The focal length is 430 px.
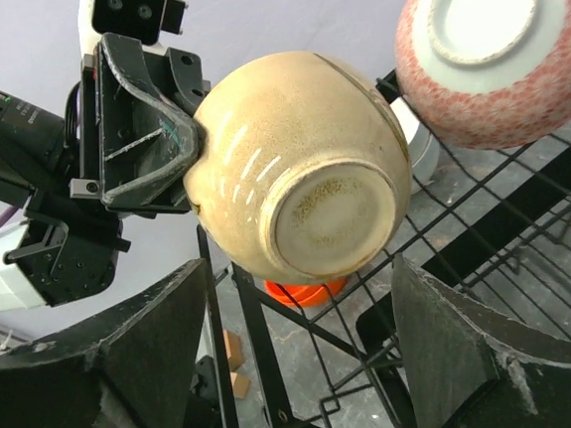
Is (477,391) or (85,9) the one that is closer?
(477,391)

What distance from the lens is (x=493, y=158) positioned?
497 mm

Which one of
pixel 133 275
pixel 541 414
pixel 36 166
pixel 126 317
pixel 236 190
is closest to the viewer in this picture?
pixel 541 414

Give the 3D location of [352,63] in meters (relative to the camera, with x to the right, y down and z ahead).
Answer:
(0.112, -0.253, 0.717)

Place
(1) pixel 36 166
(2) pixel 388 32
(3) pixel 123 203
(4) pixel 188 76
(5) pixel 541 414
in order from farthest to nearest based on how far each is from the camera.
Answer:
(2) pixel 388 32, (1) pixel 36 166, (4) pixel 188 76, (3) pixel 123 203, (5) pixel 541 414

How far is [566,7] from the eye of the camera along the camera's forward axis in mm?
186

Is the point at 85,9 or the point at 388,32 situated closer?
the point at 85,9

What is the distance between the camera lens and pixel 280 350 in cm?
55.3

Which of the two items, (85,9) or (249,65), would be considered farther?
(85,9)

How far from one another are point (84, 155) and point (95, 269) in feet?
0.426

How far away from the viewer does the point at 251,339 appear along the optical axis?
223 mm

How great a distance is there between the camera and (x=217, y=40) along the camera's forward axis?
64.0 cm

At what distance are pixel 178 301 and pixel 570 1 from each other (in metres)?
0.208

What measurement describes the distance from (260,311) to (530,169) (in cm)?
34.1

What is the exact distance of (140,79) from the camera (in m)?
0.234

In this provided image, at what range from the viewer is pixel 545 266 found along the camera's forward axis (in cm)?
38.5

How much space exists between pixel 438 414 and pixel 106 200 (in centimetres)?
19.1

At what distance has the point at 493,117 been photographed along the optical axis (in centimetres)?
21.4

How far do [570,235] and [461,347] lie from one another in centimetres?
37.9

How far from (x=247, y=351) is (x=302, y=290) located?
158 millimetres

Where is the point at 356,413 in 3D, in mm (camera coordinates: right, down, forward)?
(73, 204, 431)

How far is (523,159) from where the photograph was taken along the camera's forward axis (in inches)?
18.28

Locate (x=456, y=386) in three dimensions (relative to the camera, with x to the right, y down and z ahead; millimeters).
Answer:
(34, 35, 84)
